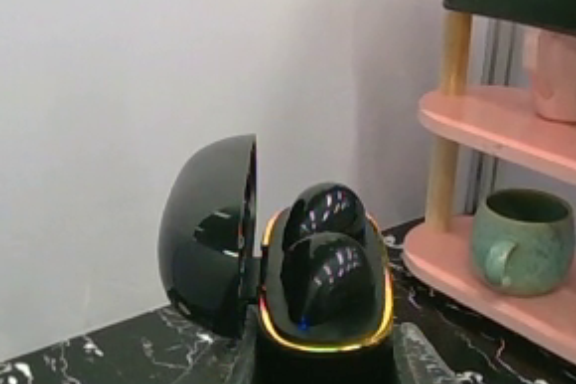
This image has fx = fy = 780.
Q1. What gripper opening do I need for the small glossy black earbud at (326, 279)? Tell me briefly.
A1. The small glossy black earbud at (326, 279): about 1.4 cm.

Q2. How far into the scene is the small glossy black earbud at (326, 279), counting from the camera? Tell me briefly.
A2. The depth is 12.4 cm.

